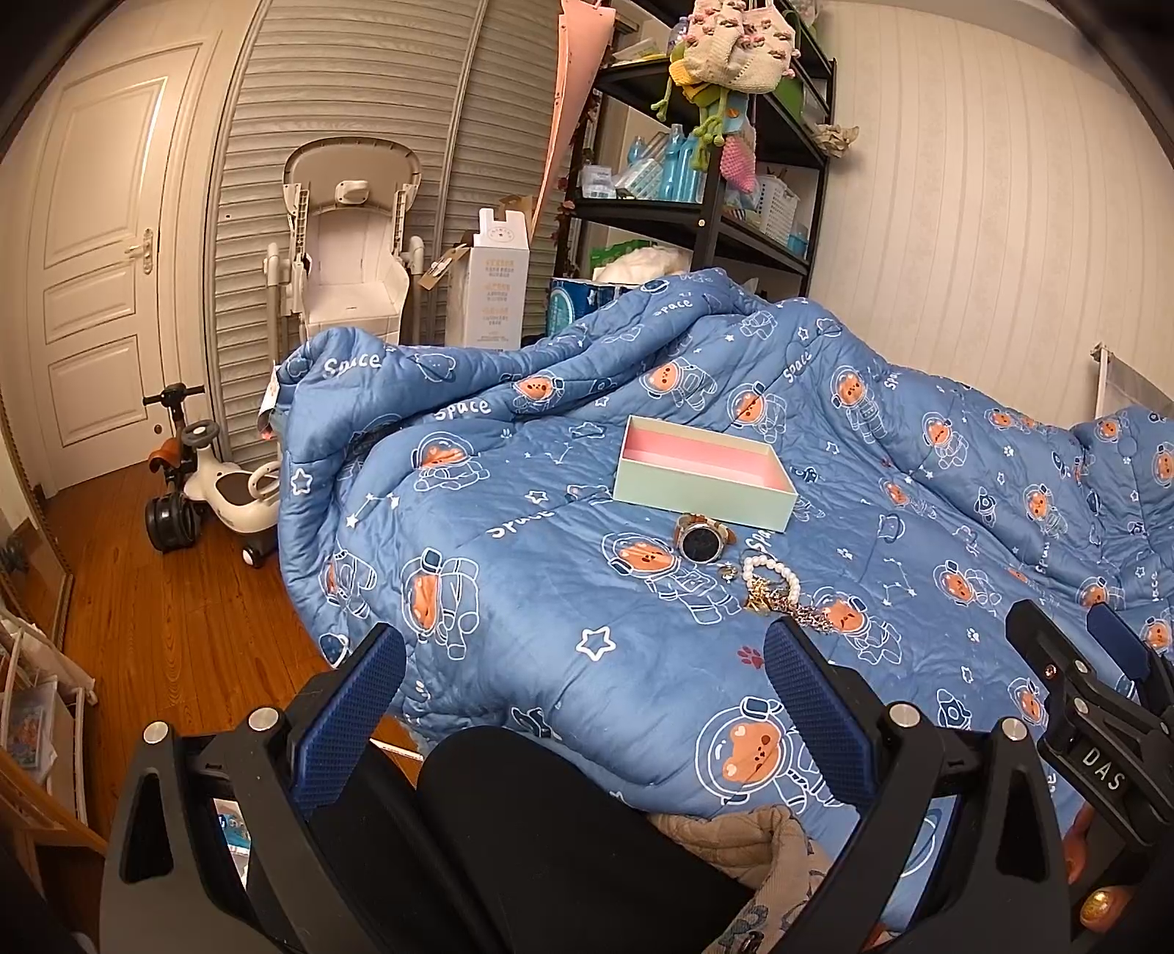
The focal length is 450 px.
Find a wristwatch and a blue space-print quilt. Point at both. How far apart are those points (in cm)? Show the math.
Wristwatch: at (698, 538), depth ≈ 40.5 cm
Blue space-print quilt: at (446, 481), depth ≈ 42.8 cm
Gap across the image ≈ 24.7 cm
Depth gap = 42.8 - 40.5 = 2.3 cm
Distance = sqrt(gap across the image^2 + depth gap^2) = sqrt(24.7^2 + 2.3^2) = 24.8 cm
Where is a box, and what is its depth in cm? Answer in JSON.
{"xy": [486, 269], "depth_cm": 75.2}
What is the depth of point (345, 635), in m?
0.392
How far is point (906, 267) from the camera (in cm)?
110.6
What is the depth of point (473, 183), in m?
1.447
